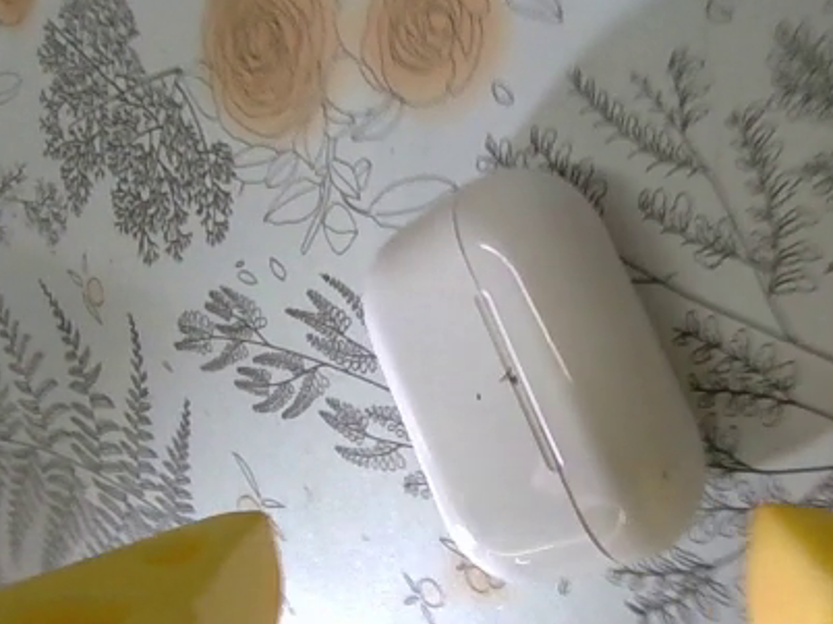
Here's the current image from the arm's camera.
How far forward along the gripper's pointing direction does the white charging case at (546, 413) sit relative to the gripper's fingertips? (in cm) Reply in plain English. Approx. 2.1 centimetres.
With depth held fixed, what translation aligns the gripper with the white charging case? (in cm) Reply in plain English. Correction is 0.5 centimetres to the right and 0.4 centimetres up.
